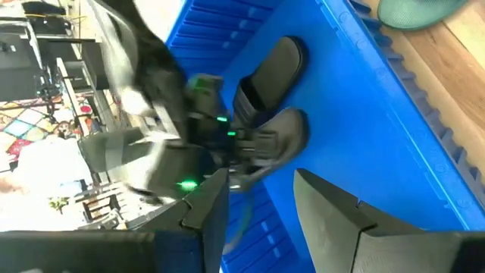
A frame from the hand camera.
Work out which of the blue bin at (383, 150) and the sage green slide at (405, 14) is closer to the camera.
the sage green slide
